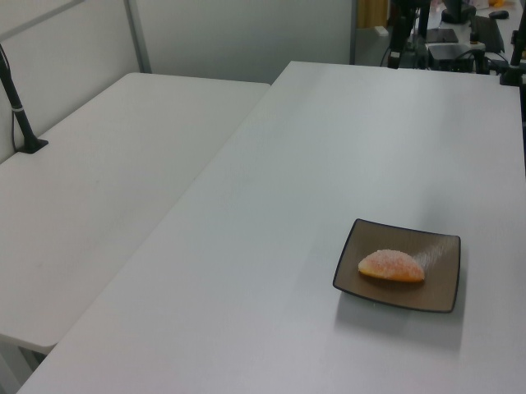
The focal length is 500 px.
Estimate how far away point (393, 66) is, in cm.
99.1
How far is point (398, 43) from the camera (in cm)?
106.0
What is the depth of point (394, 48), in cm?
95.2
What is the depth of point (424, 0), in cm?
93.2
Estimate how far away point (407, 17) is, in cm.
94.6
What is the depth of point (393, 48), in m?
0.953
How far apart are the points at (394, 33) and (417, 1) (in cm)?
6.9
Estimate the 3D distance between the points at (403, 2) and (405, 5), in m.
0.007
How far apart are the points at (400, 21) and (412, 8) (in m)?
0.038
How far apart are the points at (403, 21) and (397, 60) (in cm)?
7.9
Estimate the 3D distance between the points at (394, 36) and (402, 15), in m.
0.046
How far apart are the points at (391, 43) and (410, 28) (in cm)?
5.5
